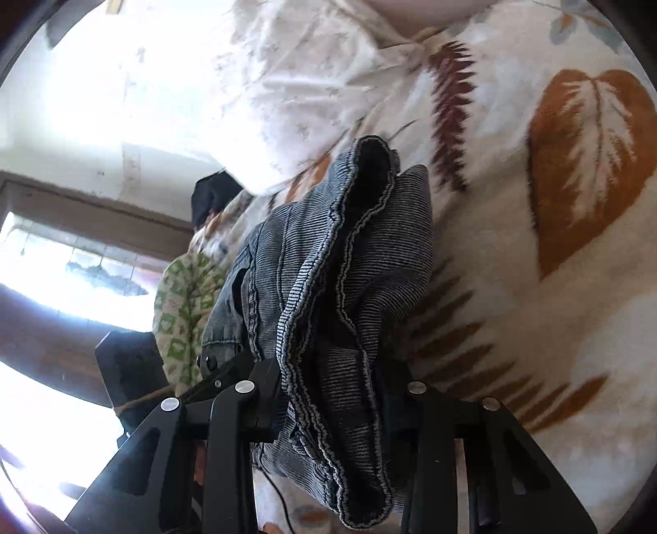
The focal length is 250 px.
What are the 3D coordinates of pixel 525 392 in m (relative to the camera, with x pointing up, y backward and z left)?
(-0.059, -0.086, -0.101)

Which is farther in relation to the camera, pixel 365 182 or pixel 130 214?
pixel 130 214

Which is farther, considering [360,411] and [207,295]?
[207,295]

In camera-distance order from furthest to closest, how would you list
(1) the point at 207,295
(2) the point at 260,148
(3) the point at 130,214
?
(3) the point at 130,214
(1) the point at 207,295
(2) the point at 260,148

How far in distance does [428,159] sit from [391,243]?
0.395 feet

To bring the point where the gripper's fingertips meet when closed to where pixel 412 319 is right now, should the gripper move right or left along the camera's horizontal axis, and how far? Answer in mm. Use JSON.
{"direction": "right", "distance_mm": 57}

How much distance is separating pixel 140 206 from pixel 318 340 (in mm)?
1347

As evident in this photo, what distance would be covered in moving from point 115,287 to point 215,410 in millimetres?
1241

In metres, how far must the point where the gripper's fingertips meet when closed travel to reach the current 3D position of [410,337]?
0.06

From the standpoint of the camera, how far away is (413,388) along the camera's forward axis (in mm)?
78

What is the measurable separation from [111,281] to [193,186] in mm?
607

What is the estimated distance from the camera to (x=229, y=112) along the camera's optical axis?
12.55 inches

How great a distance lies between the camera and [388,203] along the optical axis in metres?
0.10

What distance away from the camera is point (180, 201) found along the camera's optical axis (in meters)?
1.10

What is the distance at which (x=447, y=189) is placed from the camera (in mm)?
157

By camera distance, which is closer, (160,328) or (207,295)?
(160,328)

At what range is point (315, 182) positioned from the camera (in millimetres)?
330

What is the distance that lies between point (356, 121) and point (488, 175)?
205 millimetres

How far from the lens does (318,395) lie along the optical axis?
0.288ft

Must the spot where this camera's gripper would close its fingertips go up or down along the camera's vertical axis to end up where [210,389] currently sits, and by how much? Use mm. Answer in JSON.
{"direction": "down", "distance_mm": 47}

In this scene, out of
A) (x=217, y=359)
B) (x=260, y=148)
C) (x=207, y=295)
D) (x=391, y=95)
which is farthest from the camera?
(x=207, y=295)

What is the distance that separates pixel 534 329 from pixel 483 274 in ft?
0.15

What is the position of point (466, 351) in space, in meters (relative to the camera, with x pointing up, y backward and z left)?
(-0.044, -0.123, -0.080)

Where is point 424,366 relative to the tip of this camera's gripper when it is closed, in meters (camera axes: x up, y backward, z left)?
(-0.022, -0.015, -0.061)

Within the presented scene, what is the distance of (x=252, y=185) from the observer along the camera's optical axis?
0.42 metres

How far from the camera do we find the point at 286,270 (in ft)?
0.42

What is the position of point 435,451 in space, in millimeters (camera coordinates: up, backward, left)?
(-46, -49, -29)
